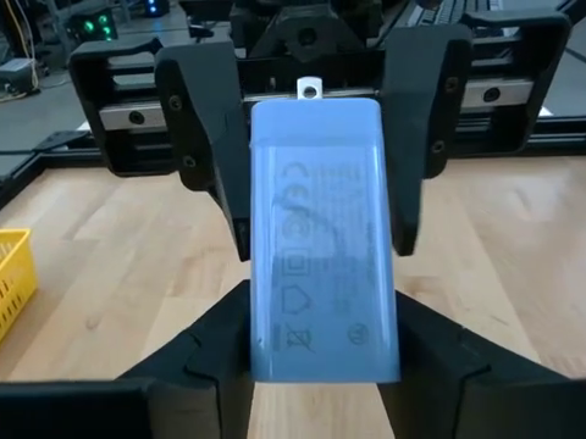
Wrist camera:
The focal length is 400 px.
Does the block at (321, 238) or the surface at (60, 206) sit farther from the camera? The surface at (60, 206), it's more distant.
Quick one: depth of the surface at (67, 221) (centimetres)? That's 42.5 cm.
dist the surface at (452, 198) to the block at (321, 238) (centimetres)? Best guess: 38.8 cm.
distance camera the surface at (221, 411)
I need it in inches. It's about 2.4 in away.
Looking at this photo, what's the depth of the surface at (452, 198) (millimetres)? 423 mm from the camera.
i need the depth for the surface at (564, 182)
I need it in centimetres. 43.5 cm, roughly.
